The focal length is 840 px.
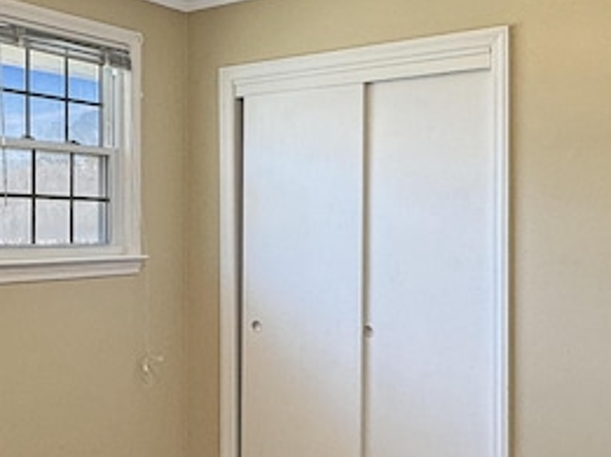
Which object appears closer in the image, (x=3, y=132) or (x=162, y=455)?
(x=3, y=132)

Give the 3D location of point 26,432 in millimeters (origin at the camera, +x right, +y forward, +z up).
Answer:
(-1165, 3350, -849)

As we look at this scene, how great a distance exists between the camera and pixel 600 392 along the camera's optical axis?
3.24 meters

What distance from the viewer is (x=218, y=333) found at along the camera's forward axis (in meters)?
4.18

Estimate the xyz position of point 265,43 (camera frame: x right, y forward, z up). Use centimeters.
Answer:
(-20, 410, 85)

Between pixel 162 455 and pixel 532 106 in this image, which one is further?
pixel 162 455

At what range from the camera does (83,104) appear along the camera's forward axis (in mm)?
3803

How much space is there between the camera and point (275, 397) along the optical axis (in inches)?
160

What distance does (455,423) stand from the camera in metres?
3.58

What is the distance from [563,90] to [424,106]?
22.4 inches

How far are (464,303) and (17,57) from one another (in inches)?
82.6

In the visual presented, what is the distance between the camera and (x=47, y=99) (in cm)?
361

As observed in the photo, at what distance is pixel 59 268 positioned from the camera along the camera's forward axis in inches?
139

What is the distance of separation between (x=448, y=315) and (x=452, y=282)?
0.45 ft

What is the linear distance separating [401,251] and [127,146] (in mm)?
1345

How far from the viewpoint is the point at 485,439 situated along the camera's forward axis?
3479 mm

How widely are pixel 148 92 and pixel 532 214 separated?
72.7 inches

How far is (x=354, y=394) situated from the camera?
12.5 ft

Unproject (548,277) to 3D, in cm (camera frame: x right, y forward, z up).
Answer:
(91, 336, -20)

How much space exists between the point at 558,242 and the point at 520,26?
835mm
